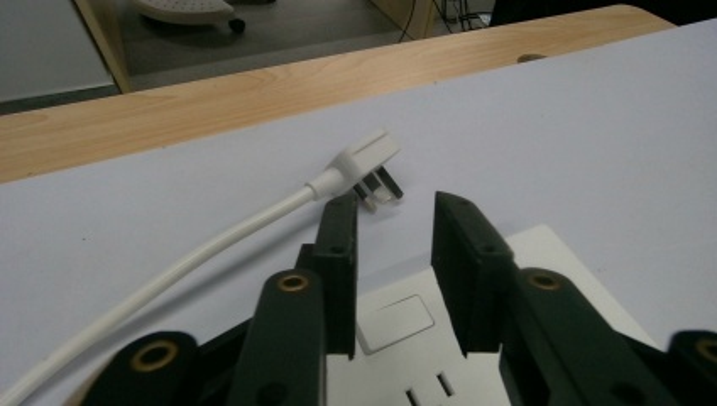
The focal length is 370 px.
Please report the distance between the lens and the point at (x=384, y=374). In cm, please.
I'd say 12.7 cm.

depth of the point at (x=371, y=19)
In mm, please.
It's 1725 mm away.

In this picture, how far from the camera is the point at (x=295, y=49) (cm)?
150.1 cm from the camera.

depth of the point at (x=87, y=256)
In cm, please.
I'd say 17.4 cm.

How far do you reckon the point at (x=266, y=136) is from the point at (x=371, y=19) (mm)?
I'd say 1706 mm.

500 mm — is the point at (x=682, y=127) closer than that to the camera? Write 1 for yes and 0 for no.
1

